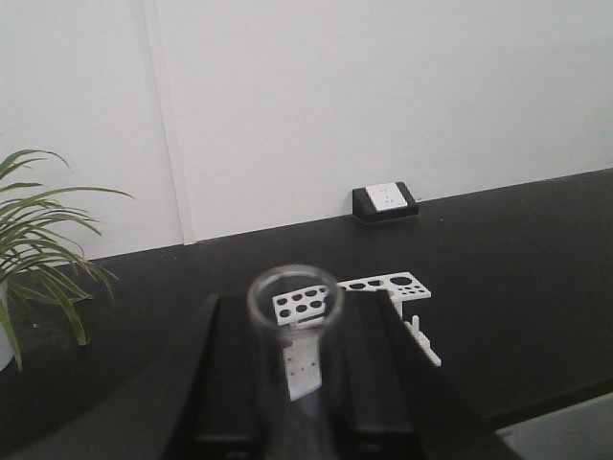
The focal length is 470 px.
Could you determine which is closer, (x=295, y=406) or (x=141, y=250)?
(x=295, y=406)

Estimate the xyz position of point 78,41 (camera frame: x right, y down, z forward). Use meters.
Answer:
(-0.445, -0.343, 0.972)

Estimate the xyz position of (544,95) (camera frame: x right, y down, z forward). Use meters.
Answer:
(0.695, -0.321, 1.336)

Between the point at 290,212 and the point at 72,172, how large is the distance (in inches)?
20.17

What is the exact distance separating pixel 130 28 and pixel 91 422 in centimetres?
105.6

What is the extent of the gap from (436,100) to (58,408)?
1070 mm

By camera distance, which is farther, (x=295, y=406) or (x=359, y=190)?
(x=359, y=190)

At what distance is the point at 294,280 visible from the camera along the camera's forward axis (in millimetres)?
114

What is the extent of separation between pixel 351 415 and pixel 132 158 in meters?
1.064

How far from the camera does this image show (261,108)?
1.119 metres

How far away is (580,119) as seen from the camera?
1398 millimetres

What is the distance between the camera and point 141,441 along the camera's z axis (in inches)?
2.61

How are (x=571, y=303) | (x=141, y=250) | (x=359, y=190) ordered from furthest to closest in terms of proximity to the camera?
(x=359, y=190), (x=141, y=250), (x=571, y=303)

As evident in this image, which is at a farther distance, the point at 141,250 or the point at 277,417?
the point at 141,250

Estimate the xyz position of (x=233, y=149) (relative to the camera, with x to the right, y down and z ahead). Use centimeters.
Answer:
(-15.0, -14.4, 112.4)

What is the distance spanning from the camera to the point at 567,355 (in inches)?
25.24

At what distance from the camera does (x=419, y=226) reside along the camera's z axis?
3.694 feet

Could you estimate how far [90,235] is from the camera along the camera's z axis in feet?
3.541

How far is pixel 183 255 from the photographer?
42.43 inches

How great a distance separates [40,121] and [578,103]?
55.31 inches

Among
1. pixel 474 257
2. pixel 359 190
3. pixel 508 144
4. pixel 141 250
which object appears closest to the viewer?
pixel 474 257

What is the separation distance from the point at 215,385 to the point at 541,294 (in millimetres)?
830

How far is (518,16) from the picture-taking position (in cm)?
124.8
